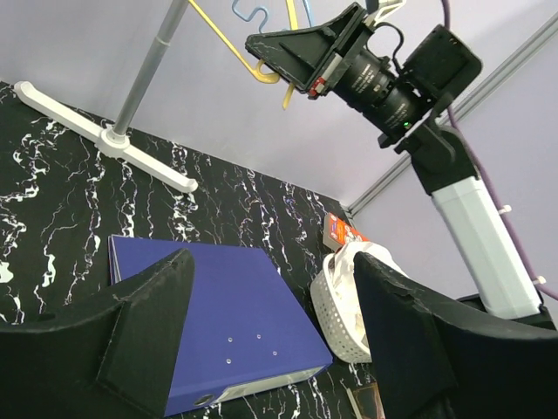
Weighing the spot at (425, 72) against the spot at (67, 78) for camera distance, the nearer is the spot at (425, 72).
Weighing the spot at (206, 216) against the spot at (310, 234) for camera distance, the nearer is the spot at (206, 216).
Weighing the spot at (296, 166) against the spot at (228, 92) for camera distance, the nearer is the spot at (228, 92).
Taking depth into account, the spot at (206, 216) and the spot at (310, 234) are 324 millimeters apart.
The z-distance from the camera to the spot at (54, 72) is 647 millimeters.
Going straight from the spot at (228, 92) to the spot at (425, 72) covers 515 millimeters.
